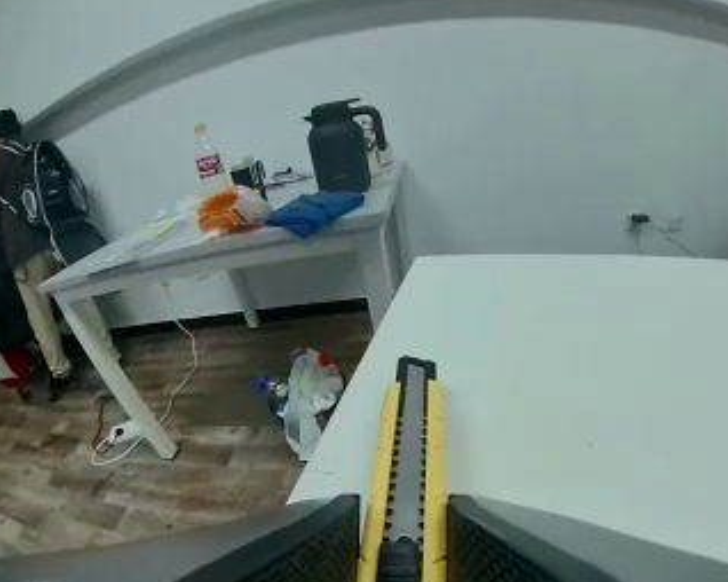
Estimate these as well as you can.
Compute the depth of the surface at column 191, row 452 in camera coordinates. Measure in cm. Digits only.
117
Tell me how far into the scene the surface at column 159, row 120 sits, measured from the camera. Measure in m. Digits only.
1.41
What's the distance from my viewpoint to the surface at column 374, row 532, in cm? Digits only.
10
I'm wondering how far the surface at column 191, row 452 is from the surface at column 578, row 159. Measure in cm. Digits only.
190
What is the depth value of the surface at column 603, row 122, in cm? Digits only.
114
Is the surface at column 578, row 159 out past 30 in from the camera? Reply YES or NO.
YES.
